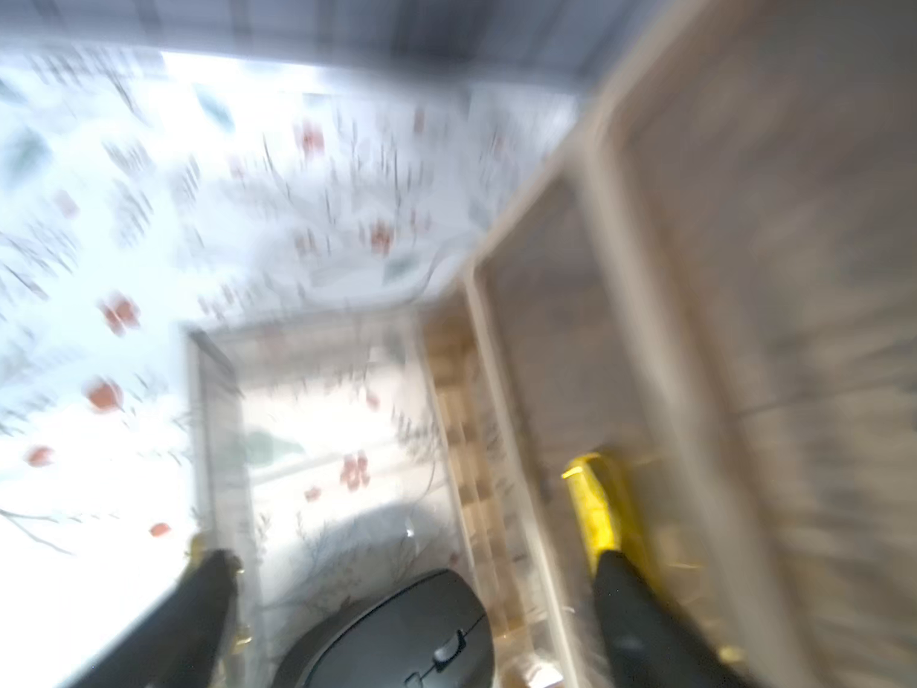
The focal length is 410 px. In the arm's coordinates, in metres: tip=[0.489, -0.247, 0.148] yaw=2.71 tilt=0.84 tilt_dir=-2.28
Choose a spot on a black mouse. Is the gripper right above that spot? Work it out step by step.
Black mouse: at (407, 645)
Where the gripper would land: (340, 526)
Offset right in the picture ≈ 0.024 m
Offset up in the picture ≈ -0.041 m
Picture right, in the arm's axes = (cos(yaw), sin(yaw)) = (cos(2.71), sin(2.71)) = (-0.908, 0.418)
Picture up, in the arm's axes = (-sin(yaw), cos(yaw)) = (-0.418, -0.908)
Move = offset right × picture right + offset up × picture up = 0.024 × (-0.908, 0.418) + (-0.041) × (-0.418, -0.908) = (-0.005, 0.047) m
Goal = tip + move = (0.489, -0.247) + (-0.005, 0.047) = (0.484, -0.200) m
Length of the move = √((-0.005)² + 0.047²) = 0.047 m
Lined up (within 0.02 m)? 0.047 ≥ 0.02, so no
